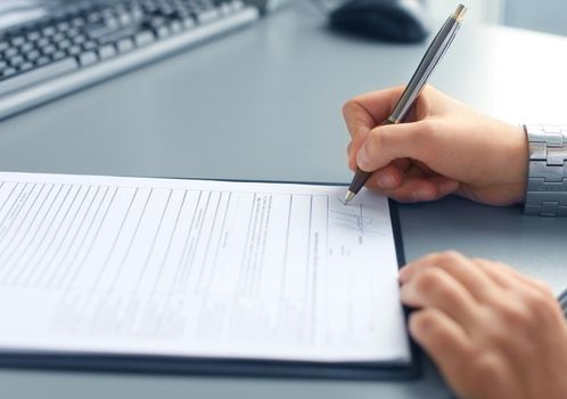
Prompt: The silver pen at (416, 84): how long? Report lengths in m.
Response: 0.130 m

Prompt: I want to know how far the silver pen at (416, 84) is from the camera. Report lengths in m.
Response: 0.657 m

